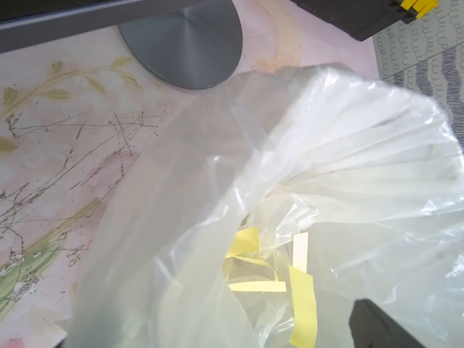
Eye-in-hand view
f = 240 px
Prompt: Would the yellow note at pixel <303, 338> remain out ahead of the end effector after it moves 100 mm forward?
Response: no

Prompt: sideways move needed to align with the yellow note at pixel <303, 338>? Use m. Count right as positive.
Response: 0.058

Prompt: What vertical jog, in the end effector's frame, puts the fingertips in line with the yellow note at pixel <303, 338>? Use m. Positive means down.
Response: 0.131

